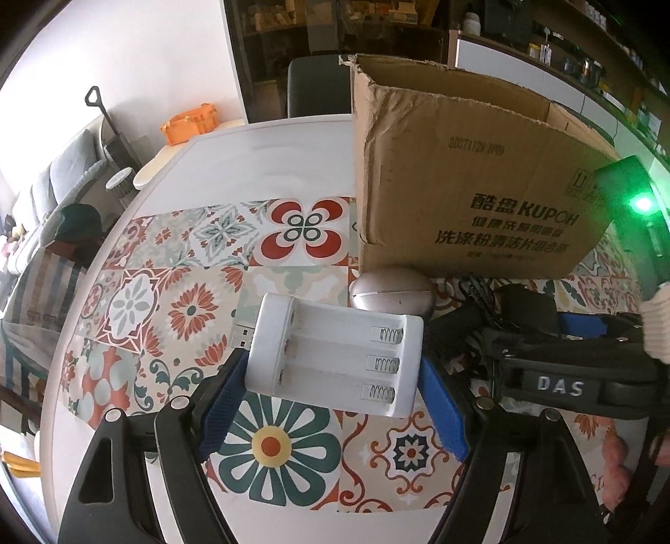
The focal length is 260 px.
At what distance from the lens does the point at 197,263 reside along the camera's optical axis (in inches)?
9.36

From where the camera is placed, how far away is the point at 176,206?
0.998 ft

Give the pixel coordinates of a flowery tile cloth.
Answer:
[189,310]

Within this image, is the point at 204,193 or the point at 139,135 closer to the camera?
the point at 204,193

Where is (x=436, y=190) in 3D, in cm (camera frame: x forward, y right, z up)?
(13.0, 5.9, 5.3)

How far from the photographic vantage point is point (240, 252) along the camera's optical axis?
24.2 centimetres

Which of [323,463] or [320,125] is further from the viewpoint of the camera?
[320,125]

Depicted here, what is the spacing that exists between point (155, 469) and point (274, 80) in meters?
1.233

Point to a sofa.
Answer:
[55,184]

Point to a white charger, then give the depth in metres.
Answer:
(335, 360), 0.108 metres

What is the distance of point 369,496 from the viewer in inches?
4.75

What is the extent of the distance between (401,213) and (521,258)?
12.2 cm

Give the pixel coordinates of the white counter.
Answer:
(260, 168)

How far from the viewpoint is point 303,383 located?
0.341 feet

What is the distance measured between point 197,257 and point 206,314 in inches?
2.94

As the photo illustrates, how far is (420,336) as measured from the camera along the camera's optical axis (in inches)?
4.18

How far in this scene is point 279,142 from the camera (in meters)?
0.384

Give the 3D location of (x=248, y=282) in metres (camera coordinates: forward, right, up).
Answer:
(0.219, -0.074, 0.002)

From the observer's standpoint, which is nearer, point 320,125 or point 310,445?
point 310,445

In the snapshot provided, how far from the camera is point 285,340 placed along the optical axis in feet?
0.346
